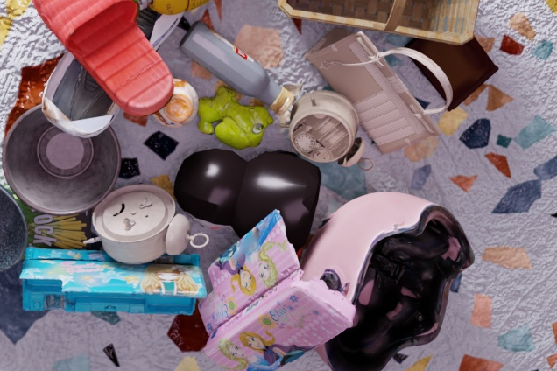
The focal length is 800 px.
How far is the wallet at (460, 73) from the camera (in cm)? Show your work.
Endpoints: (411, 39), (460, 104)
Actual span ≈ 11.2 cm
Span in pixels = √((460 − 411)² + (104 − 39)²) = 81 px
Depth = focal length × actual span ÷ span in pixels = 800 × 11.2 ÷ 81 = 110.6 cm
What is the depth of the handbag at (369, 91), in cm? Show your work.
Endpoints: (337, 28), (425, 138)
Actual span ≈ 17.7 cm
Span in pixels = √((425 − 337)² + (138 − 28)²) = 141 px
Depth = focal length × actual span ÷ span in pixels = 800 × 17.7 ÷ 141 = 100.4 cm
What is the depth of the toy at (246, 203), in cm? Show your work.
Endpoints: (176, 173), (317, 205)
Actual span ≈ 18.5 cm
Span in pixels = √((317 − 176)² + (205 − 173)²) = 145 px
Depth = focal length × actual span ÷ span in pixels = 800 × 18.5 ÷ 145 = 102.1 cm
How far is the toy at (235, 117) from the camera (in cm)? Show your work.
Endpoints: (199, 100), (264, 135)
Actual span ≈ 9.8 cm
Span in pixels = √((264 − 199)² + (135 − 100)²) = 74 px
Depth = focal length × actual span ÷ span in pixels = 800 × 9.8 ÷ 74 = 105.9 cm
